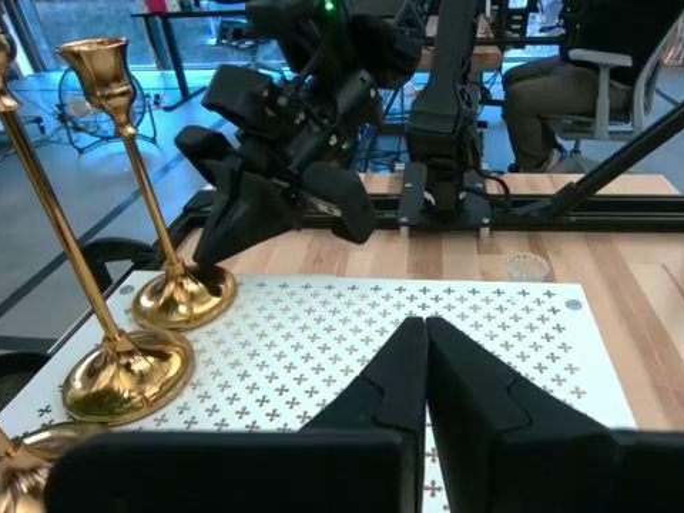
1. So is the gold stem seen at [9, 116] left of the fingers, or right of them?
Left.
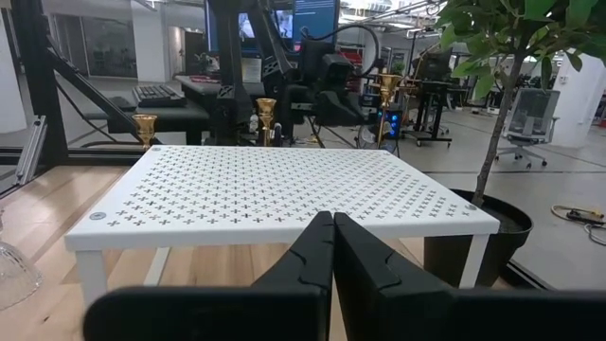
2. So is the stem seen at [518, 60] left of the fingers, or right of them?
Right.
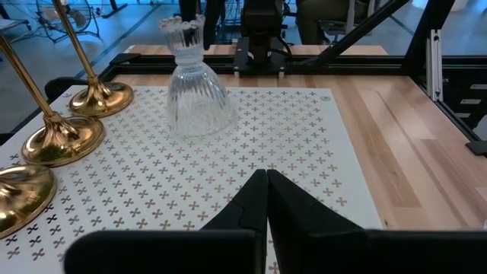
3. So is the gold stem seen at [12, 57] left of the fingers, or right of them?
Left.
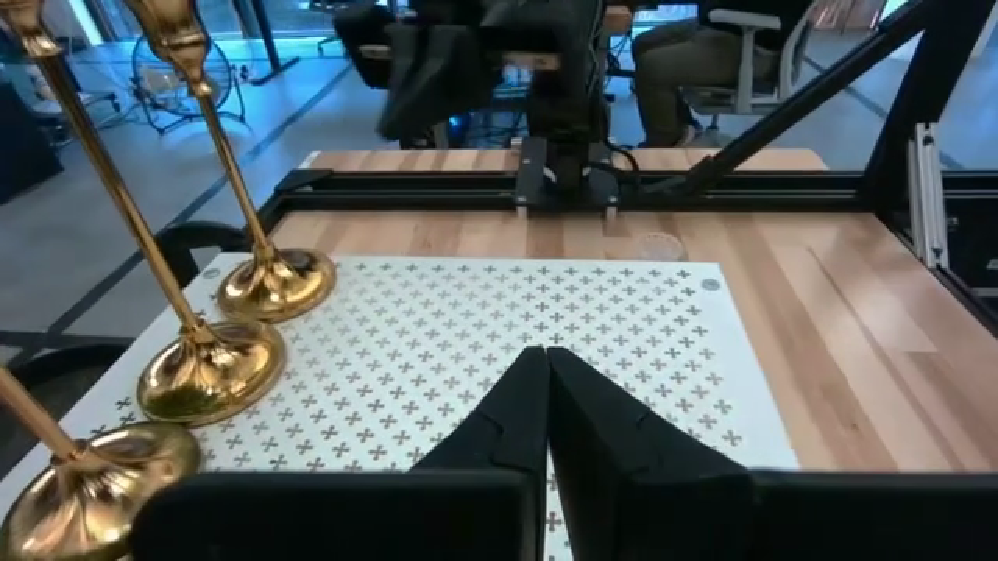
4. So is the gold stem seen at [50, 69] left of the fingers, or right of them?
Left.
